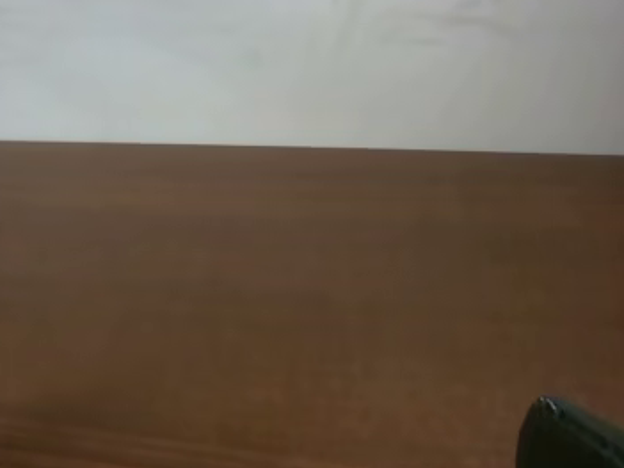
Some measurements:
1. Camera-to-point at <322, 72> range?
59.1 cm
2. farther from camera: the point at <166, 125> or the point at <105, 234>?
the point at <166, 125>
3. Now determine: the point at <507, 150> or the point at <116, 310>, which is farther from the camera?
the point at <507, 150>
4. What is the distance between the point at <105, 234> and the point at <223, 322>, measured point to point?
15.7 cm
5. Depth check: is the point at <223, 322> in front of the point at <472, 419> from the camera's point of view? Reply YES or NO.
NO
